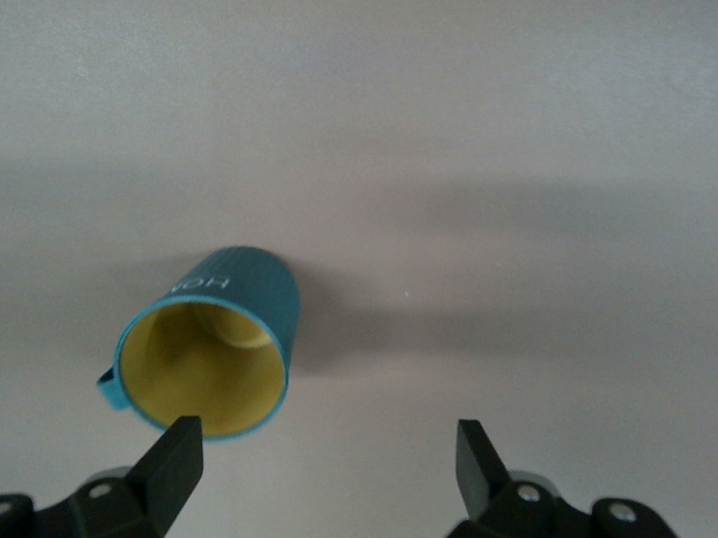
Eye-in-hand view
Operator: What's the approach distance from the fingertips to the cup seen at (208, 353), in mm? Format: JSON
Robot: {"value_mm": 127}
Operator: Which way is the cup seen at (208, 353) from the fingertips, left or right, and how far, in mm? Format: JSON Use signs: + is right.
Robot: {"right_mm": -91}
